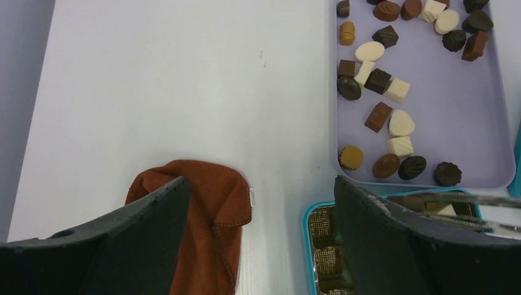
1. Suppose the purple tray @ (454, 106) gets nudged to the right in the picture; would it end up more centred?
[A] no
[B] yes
A
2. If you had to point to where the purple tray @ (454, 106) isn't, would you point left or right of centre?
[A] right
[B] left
B
